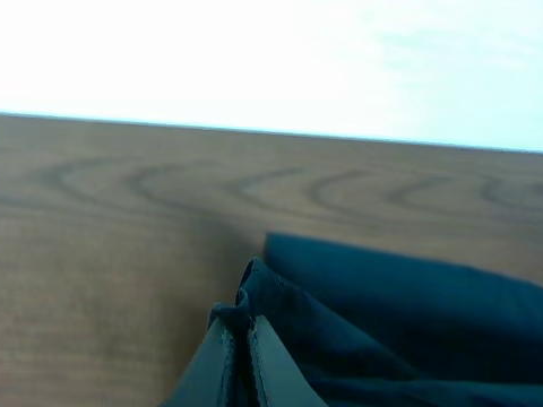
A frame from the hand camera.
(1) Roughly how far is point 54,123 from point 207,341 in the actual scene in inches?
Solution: 17.1 inches.
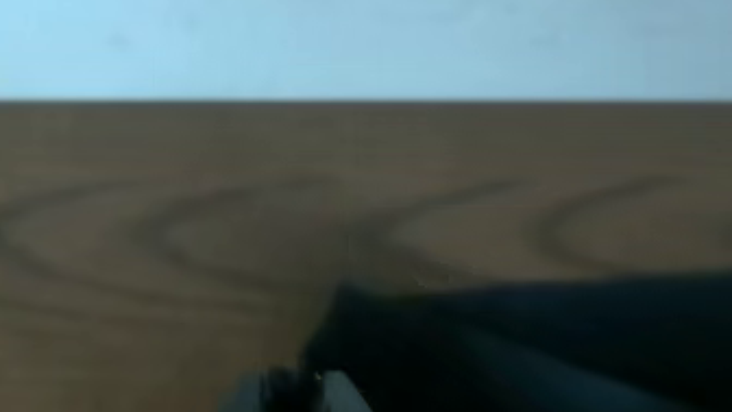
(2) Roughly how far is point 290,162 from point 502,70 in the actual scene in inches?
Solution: 5.5 inches.
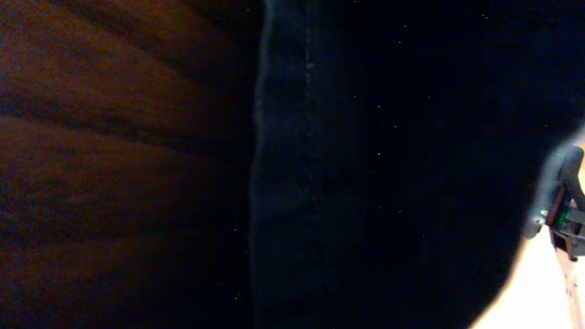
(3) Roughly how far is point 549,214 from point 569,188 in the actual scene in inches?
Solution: 1.6 inches.
